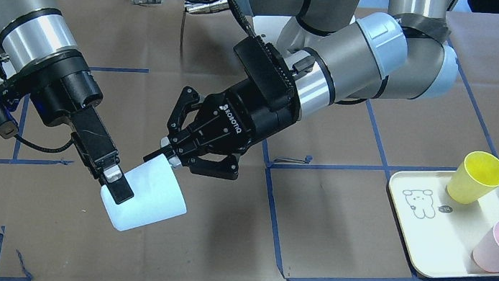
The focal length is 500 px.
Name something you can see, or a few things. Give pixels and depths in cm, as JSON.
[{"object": "cream serving tray", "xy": [442, 233], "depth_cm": 92.3}, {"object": "yellow ikea cup", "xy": [479, 173], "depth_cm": 94.4}]
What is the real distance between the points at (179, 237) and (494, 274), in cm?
55.7
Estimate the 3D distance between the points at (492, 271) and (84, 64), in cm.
77.4
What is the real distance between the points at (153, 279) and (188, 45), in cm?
56.2
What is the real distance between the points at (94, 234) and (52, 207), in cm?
9.5
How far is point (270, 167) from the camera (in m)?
0.98
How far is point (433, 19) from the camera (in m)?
0.66
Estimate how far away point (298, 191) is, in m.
0.95
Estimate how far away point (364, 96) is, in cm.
71.1
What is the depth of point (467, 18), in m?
1.22
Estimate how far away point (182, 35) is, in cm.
114.3
